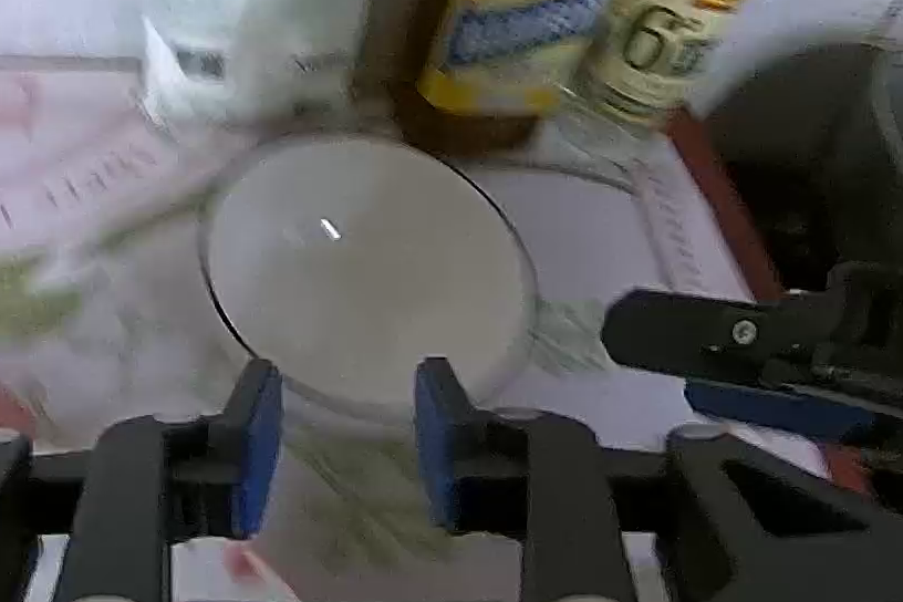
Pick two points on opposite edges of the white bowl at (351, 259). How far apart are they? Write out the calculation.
True span ≈ 12.1 cm
Edge pixels: (242, 168), (501, 384)
Apparent span = √((501 - 242)² + (384 - 168)²) = 337 px
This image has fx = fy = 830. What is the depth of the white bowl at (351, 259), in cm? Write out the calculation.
Depth = focal length × true span / apparent span = 830 × 12.1 / 337 = 29.8 cm
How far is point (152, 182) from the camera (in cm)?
36.6
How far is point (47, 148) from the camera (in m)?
0.365
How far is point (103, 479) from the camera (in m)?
0.083
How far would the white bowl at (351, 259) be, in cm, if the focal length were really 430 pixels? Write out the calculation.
Depth = focal length × true span / apparent span = 430 × 12.1 / 337 = 15.4 cm
